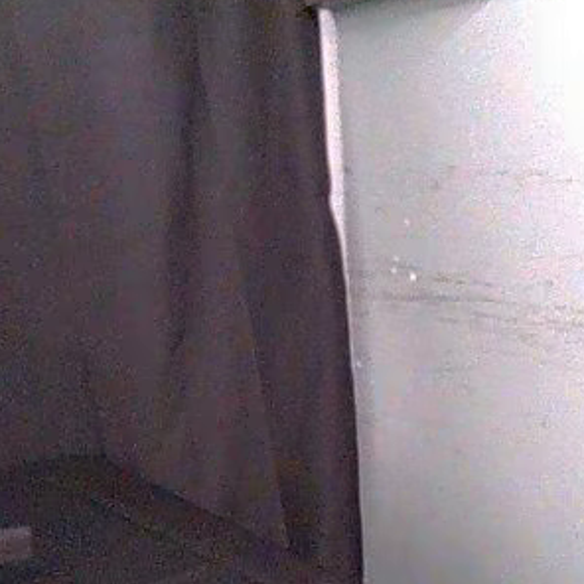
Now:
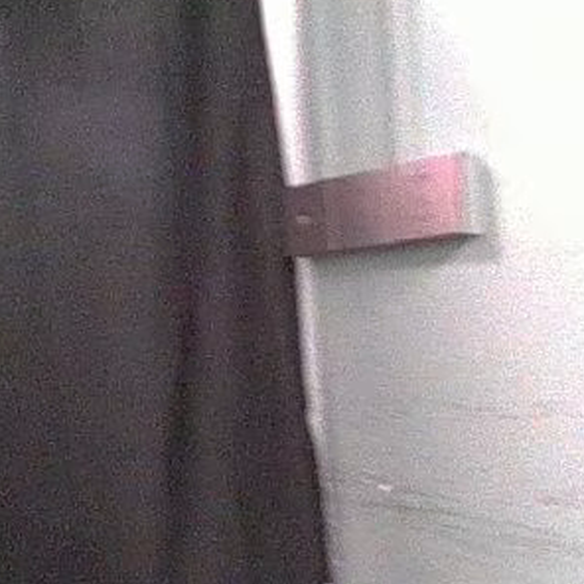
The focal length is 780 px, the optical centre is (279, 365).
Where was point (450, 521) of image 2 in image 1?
[486, 309]
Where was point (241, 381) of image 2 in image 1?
[253, 156]
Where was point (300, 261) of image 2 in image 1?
[321, 9]
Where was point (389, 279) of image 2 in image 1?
[426, 24]
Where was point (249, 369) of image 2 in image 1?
[262, 142]
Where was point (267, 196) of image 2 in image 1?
out of view
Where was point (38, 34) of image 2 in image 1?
out of view
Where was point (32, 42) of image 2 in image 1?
out of view
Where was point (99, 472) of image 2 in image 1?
[95, 256]
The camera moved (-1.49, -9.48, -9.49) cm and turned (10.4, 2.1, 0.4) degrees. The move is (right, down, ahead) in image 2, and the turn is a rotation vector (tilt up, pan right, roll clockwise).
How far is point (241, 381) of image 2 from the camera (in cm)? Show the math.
Same point in image 1: (253, 156)
Lens distortion: small
With the camera's turn undone = (253, 156) rotated by (-10.4, -2.1, -0.4) degrees = (225, 302)
Parallax in y = 302 - 381 = -79 px
Pixels from centre = 302 - 365 = -63 px
Depth = (focal length * move down - pixels from centre * move ahead) / parallax = (780 * (-9.48) - (-63) * (-9.49)) / (-79) = (-7394.4 - 597.87) / (-79) = -7992.27 / (-79) = 101.2 cm
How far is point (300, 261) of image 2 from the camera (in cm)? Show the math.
Same point in image 1: (321, 9)
Lens distortion: small
With the camera's turn undone = (321, 9) rotated by (-10.4, -2.1, -0.4) degrees = (289, 169)
Parallax in y = 169 - 261 = -92 px
Pixels from centre = 169 - 365 = -196 px
Depth = (focal length * move down - pixels from centre * move ahead) / parallax = (780 * (-9.48) - (-196) * (-9.49)) / (-92) = (-7394.4 - 1860.04) / (-92) = -9254.44 / (-92) = 100.6 cm
